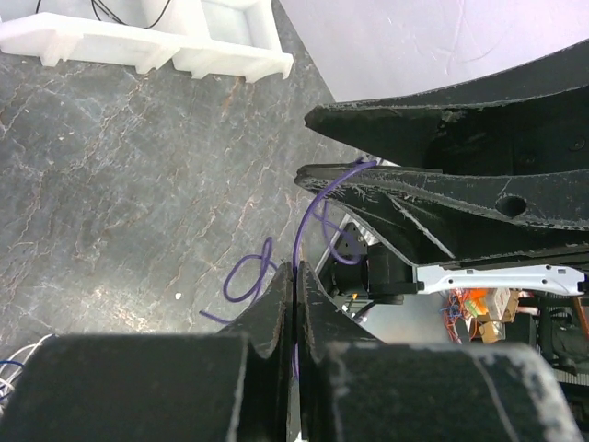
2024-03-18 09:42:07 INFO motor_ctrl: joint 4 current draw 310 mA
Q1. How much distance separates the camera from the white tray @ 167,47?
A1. about 35.1 centimetres

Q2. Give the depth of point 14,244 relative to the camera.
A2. about 29.8 centimetres

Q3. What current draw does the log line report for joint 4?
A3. The log line reports a current draw of 310 mA for joint 4.

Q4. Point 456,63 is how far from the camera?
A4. about 58.9 centimetres

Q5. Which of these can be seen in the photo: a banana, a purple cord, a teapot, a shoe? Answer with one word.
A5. Cord

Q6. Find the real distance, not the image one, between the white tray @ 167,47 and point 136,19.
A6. about 9.0 centimetres

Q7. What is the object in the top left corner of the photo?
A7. It is a white plastic tray with a raised rim.

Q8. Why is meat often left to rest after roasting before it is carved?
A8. Resting lets the juices settle back through the meat, so less runs out when it is cut.

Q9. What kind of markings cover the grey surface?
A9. Thin, crack-like veins

